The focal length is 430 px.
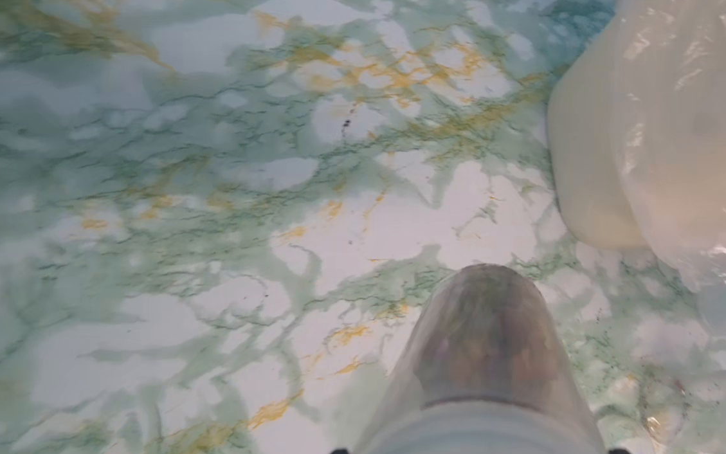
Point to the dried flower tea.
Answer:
(490, 346)

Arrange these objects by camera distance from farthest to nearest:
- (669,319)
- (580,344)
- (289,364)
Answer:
(669,319)
(580,344)
(289,364)

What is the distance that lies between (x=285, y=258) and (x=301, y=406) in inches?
3.95

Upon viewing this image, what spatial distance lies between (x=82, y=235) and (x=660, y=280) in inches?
19.72

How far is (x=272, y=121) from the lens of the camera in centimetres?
37.2

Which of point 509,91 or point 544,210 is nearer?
point 544,210

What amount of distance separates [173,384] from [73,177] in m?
0.142

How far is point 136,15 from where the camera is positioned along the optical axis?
374 millimetres

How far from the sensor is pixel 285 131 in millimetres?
372

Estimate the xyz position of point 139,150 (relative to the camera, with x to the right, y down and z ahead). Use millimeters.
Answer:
(-148, -50, 349)

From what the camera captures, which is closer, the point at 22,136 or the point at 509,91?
the point at 22,136

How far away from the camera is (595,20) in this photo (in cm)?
48.4

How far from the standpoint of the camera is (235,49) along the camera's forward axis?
0.382 metres

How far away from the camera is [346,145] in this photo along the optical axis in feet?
1.240

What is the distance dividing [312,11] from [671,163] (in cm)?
32.1

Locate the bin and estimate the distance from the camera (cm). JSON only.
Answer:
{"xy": [589, 166], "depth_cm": 34.2}

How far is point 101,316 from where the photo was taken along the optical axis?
1.050ft

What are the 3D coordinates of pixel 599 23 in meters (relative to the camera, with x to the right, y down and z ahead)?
(0.292, -0.239, 0.485)

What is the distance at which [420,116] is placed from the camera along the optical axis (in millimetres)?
399
